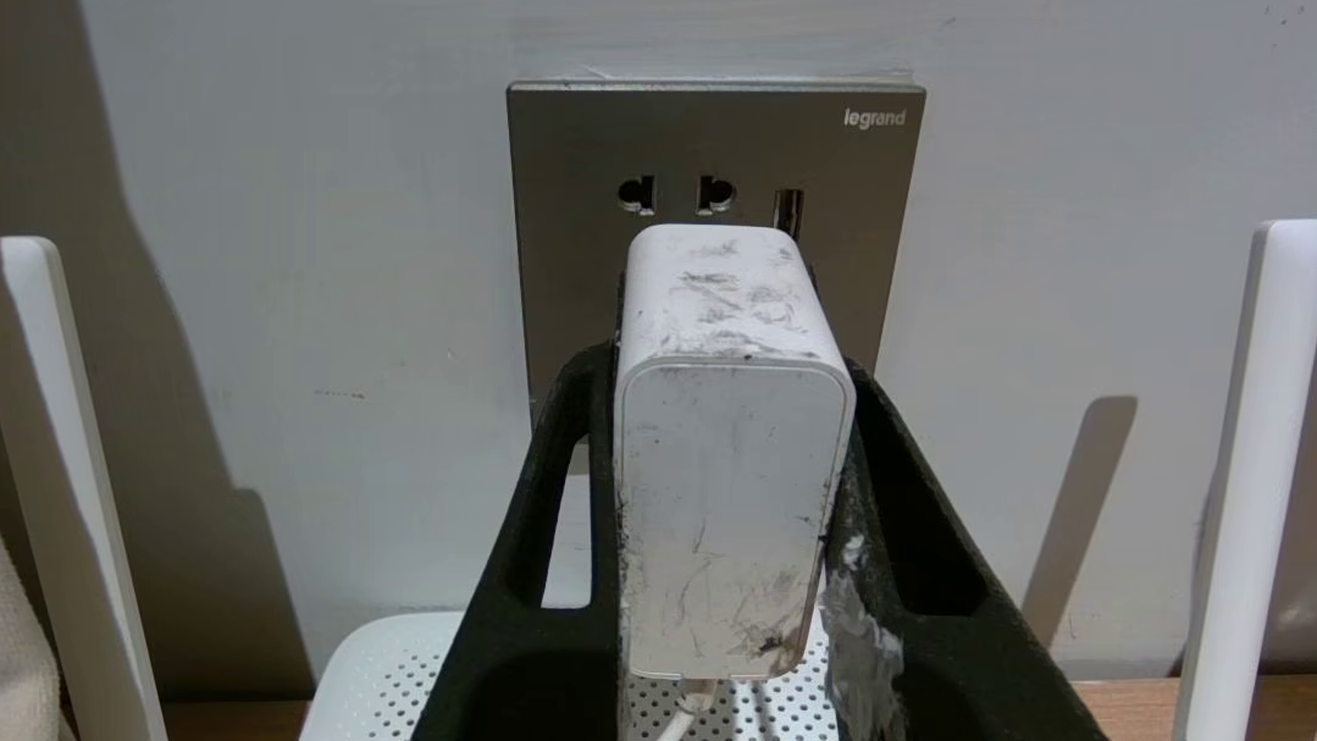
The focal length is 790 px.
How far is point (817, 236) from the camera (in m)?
0.176
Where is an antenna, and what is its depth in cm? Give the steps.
Pixel: (64, 506)
Endpoints: (28, 535), (117, 515)
Span in pixels = sqrt((117 - 28)^2 + (535 - 515)^2) = 91 px
Real span ≈ 1.6 cm
Distance = focal length * real span / span in pixels = 790 * 1.6 / 91 = 13.9 cm
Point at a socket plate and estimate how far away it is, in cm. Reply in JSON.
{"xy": [582, 199], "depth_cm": 17.0}
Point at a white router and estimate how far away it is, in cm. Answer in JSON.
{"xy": [386, 712], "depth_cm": 21.0}
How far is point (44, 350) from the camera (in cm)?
13.0
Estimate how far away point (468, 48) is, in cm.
16.3
